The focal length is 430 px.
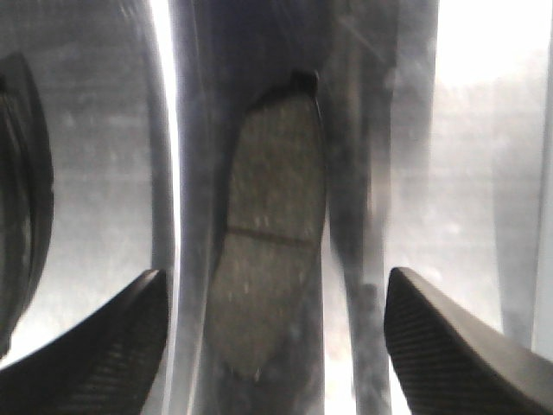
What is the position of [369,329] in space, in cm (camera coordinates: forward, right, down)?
(17.2, 3.8, 5.5)

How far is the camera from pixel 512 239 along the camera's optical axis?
16.3 centimetres

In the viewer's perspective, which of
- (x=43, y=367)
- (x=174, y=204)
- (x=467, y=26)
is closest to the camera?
(x=43, y=367)

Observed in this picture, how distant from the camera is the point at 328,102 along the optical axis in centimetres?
15.8

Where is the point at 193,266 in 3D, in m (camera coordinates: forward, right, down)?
(0.176, -0.034, 0.030)

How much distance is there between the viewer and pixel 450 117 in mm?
158

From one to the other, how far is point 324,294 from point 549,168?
9.5 centimetres

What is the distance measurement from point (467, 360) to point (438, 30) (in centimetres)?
11.9

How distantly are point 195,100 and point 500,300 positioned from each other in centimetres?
14.1

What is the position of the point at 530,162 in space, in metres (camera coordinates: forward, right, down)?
(0.159, 0.094, -0.012)

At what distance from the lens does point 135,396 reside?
0.093 meters

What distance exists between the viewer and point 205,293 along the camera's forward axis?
0.177m

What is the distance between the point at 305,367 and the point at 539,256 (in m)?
0.101

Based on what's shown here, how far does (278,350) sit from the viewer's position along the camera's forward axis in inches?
6.91

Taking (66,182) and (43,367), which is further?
(66,182)

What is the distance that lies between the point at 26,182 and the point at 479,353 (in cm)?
16.7

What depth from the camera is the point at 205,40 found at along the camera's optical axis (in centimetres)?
15.9

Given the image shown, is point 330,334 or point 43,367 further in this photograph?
point 330,334

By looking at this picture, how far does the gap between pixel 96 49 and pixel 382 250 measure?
5.39 inches

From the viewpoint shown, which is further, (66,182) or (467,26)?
(66,182)

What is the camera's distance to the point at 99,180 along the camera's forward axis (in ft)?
0.578

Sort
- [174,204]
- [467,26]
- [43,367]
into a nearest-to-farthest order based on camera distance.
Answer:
1. [43,367]
2. [467,26]
3. [174,204]

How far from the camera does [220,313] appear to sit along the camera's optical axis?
168 mm
